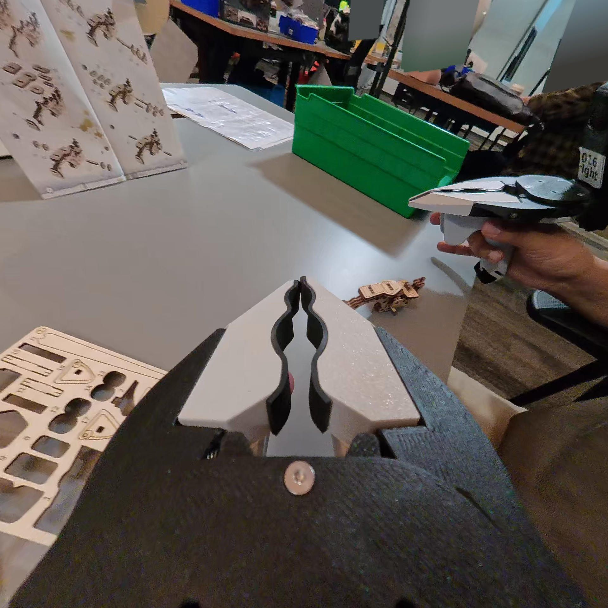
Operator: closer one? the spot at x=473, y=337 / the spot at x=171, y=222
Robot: The spot at x=171, y=222
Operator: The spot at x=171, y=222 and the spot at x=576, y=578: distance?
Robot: Approximately 438 millimeters
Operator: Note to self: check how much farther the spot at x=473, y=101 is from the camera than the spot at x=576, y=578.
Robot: Approximately 1123 millimeters
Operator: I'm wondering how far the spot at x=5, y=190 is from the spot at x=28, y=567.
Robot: Approximately 321 millimeters
